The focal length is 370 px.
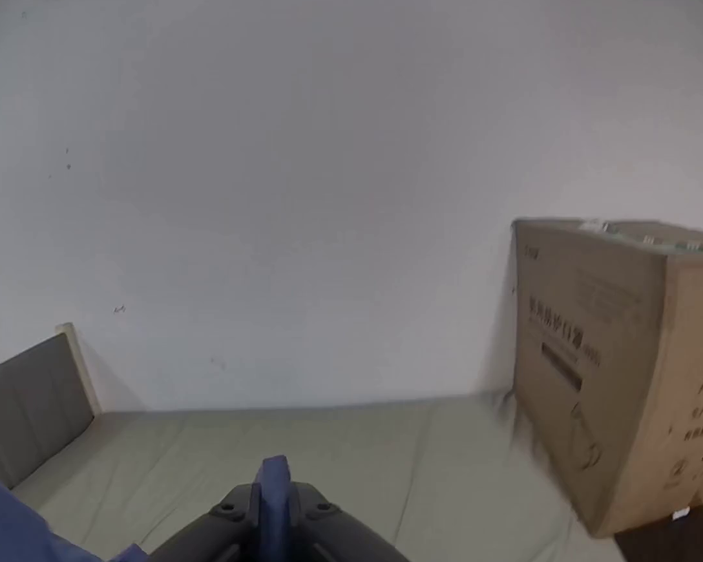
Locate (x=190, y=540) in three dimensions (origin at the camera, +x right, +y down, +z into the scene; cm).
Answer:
(-3.4, 5.8, 6.3)

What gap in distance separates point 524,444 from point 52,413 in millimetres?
1436

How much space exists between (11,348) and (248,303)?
46.99 inches

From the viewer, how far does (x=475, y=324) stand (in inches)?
40.78

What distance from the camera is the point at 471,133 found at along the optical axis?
36.94 inches

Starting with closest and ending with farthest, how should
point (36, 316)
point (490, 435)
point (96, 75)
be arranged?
point (490, 435), point (96, 75), point (36, 316)

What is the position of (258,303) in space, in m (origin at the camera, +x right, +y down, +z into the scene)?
(-0.273, 0.065, 1.049)

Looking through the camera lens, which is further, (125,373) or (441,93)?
(125,373)

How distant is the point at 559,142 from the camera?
0.922 metres

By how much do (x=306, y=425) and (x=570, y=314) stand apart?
736 millimetres

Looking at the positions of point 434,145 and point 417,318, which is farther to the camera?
point 417,318

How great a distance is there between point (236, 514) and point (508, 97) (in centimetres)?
111.9

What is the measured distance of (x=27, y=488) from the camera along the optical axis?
24.90 inches

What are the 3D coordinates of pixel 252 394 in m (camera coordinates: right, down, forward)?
(-0.310, 0.362, 1.100)

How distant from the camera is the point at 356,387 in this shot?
1081mm

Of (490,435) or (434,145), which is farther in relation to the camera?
(434,145)

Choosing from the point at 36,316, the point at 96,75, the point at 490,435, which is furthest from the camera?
the point at 36,316

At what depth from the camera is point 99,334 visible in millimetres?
1085

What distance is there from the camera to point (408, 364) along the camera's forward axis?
3.488ft

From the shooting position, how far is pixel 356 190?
3.228 feet

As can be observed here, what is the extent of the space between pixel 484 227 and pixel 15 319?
5.861 ft

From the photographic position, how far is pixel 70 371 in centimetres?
101.9

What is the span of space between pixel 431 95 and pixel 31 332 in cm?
167.3
